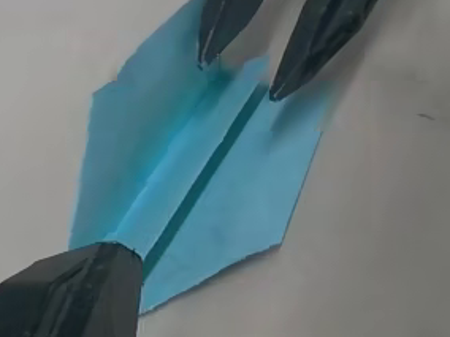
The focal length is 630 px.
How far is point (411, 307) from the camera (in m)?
0.193
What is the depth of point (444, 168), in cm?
22.5
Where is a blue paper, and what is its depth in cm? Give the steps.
Pixel: (197, 163)
Opposite edges: (104, 87), (279, 243)
Size in the image = √((279 - 104)² + (243 - 87)²) = 234 px
Actual size ≈ 7.6 cm
Depth = focal length × actual size / size in the image = 630 × 7.6 / 234 = 20.5 cm
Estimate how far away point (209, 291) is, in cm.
20.0
